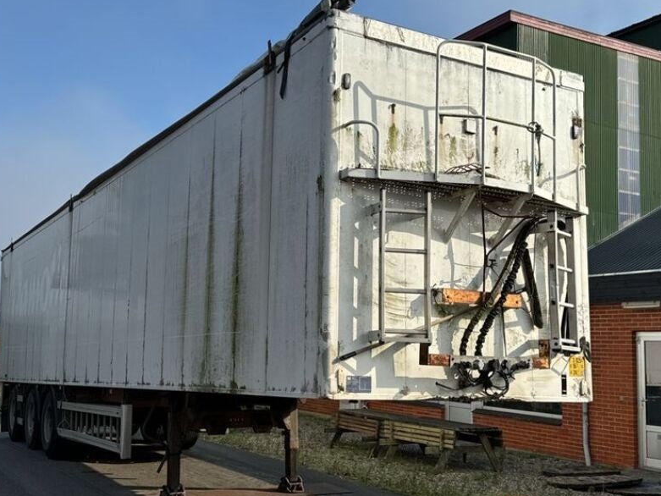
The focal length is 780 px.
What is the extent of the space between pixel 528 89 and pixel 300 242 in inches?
94.0

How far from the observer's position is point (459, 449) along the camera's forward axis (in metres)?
11.5

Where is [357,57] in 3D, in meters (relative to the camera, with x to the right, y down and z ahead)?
(0.20, -1.39, 5.76)

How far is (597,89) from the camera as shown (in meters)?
17.0

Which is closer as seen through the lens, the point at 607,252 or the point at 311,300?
the point at 311,300

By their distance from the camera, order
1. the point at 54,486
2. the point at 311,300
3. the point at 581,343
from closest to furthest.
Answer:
1. the point at 311,300
2. the point at 581,343
3. the point at 54,486

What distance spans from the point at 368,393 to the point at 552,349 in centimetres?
178

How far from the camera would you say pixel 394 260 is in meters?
5.64

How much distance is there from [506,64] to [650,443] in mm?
7662

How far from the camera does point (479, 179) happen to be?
18.6 feet

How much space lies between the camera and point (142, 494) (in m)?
9.50

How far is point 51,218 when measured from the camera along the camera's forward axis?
45.9ft

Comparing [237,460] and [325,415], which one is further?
[325,415]

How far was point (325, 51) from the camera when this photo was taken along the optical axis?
18.8 ft

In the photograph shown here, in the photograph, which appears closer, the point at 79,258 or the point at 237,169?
the point at 237,169

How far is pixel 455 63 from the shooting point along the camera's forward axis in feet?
20.3

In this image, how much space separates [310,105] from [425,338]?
6.33 ft

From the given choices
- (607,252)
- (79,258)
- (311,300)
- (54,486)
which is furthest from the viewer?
(607,252)

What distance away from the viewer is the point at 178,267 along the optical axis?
8.20 meters

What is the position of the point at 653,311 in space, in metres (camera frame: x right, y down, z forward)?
(4.80, 0.95, 11.75)

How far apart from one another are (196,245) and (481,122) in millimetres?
3160

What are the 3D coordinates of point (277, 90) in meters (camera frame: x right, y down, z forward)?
(-0.44, -1.31, 6.52)

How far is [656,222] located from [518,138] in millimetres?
10666
